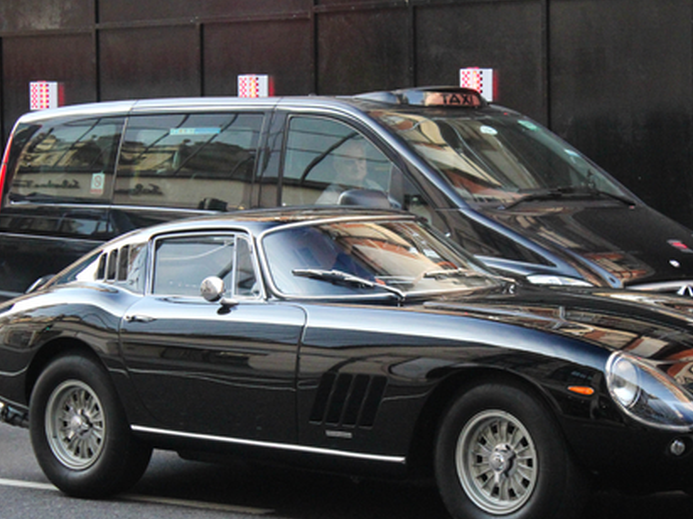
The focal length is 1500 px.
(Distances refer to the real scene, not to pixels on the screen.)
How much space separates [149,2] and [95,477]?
35.8ft

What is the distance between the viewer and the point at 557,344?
5.94 meters

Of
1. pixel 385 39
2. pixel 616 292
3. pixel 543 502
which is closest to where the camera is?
pixel 543 502

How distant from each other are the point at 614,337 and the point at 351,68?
34.7ft

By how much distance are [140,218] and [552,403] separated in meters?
5.60

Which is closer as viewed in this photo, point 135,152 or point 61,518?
point 61,518

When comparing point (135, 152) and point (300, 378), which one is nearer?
point (300, 378)

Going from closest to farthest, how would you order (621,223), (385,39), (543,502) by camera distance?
(543,502) < (621,223) < (385,39)

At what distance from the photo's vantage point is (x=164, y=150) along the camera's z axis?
10979 millimetres

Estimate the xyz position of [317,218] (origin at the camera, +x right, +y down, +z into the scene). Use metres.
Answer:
(-0.14, -0.20, 7.32)

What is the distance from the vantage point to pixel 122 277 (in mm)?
7689

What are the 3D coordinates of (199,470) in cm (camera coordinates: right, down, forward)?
(-81, 116, 828)

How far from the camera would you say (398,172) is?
32.0 feet

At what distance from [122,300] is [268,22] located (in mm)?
9717

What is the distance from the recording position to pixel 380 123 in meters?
9.98

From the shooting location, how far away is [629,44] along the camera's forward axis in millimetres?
14539

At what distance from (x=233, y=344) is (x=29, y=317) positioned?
1.44 metres

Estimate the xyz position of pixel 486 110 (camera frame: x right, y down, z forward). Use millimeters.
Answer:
(1020, -1087, 10912)

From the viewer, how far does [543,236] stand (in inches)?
355

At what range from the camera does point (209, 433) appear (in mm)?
7019

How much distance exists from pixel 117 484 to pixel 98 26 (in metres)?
11.3

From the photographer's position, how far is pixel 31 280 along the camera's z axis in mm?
11465

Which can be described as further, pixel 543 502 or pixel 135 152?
pixel 135 152
